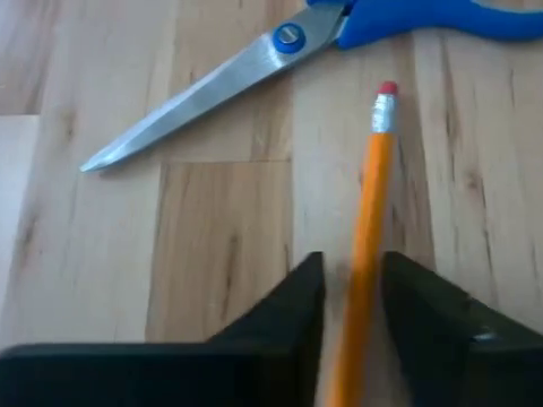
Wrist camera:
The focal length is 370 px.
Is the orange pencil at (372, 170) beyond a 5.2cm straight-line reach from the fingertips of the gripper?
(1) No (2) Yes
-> (1) No
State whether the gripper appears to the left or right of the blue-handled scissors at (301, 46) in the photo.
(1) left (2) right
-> (2) right
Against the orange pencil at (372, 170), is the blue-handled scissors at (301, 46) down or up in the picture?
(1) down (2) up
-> (2) up
